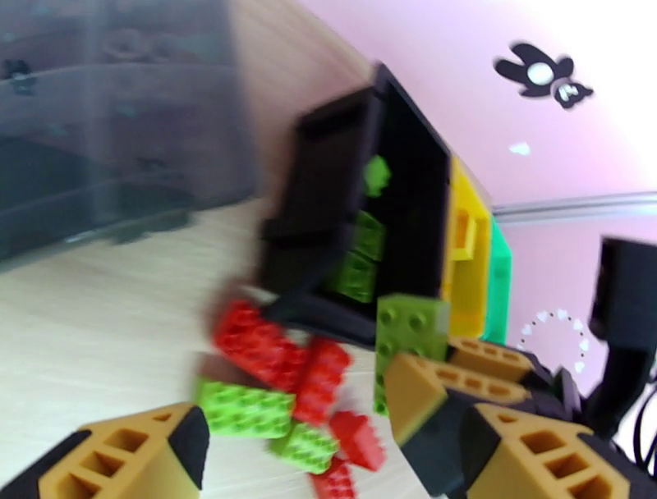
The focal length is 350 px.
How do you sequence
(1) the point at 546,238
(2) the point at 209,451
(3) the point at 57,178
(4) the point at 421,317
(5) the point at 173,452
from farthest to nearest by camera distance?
(1) the point at 546,238 → (2) the point at 209,451 → (4) the point at 421,317 → (3) the point at 57,178 → (5) the point at 173,452

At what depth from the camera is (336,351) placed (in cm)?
24.5

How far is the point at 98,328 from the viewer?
14.4 cm

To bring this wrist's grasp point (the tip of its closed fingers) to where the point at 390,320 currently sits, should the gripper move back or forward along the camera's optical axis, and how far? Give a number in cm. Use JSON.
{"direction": "forward", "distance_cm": 6.7}

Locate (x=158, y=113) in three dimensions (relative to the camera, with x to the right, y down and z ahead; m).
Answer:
(-0.070, -0.058, 0.117)

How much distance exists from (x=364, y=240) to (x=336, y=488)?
211mm

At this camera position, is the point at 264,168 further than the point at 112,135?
Yes

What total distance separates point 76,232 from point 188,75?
0.270ft

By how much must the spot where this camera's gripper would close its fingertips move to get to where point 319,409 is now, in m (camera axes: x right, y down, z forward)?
(-0.010, 0.062, 0.142)

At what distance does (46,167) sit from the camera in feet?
0.275

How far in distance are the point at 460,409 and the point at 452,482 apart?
3.6 cm

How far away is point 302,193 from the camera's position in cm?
21.7

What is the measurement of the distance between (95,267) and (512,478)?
0.191 m

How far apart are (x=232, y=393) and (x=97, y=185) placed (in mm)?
136

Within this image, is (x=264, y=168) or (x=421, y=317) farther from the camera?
(x=264, y=168)

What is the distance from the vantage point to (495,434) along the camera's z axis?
0.234 feet

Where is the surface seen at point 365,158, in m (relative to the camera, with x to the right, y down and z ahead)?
(0.019, -0.054, 0.186)

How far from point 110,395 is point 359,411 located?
22.3 cm

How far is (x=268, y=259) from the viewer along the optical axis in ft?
0.723

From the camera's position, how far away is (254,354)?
0.645 feet

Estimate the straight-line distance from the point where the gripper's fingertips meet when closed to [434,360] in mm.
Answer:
76

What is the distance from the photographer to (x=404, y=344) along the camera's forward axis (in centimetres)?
15.4

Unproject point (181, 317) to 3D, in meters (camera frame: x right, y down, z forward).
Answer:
(-0.085, 0.035, 0.182)

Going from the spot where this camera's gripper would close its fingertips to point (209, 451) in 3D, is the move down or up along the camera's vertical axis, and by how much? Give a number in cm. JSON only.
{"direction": "down", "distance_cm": 7.7}

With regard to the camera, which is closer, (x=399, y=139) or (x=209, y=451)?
(x=209, y=451)

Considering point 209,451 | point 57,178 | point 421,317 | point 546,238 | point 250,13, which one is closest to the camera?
point 57,178

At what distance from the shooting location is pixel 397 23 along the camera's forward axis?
0.916 feet
